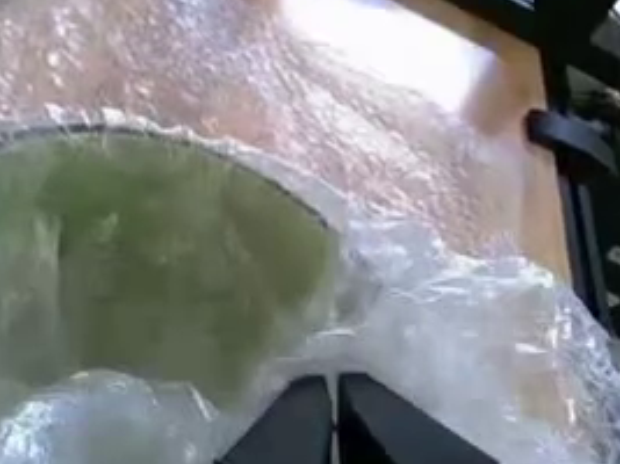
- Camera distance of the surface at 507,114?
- About 16 inches.
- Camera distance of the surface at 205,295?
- About 6 inches.
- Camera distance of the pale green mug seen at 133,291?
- About 6 inches.
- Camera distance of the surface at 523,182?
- About 14 inches.
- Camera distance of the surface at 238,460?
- About 3 inches.
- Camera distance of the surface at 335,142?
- About 13 inches.
